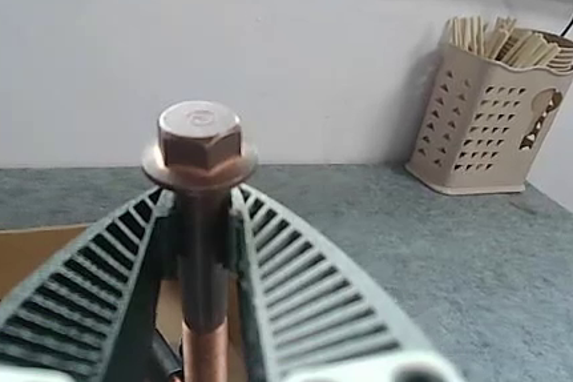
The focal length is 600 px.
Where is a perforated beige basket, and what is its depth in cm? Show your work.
Position in the image: (488, 117)
Opposite edges: (466, 193), (508, 66)
Size in the image = √((508 - 466)² + (193 - 66)²) = 134 px
Physical size ≈ 15.3 cm
Distance from the camera = focal length × physical size / size in the image = 600 × 15.3 / 134 = 68.5 cm
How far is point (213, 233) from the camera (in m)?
0.123
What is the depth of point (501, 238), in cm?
61.0
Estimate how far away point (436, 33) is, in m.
0.669
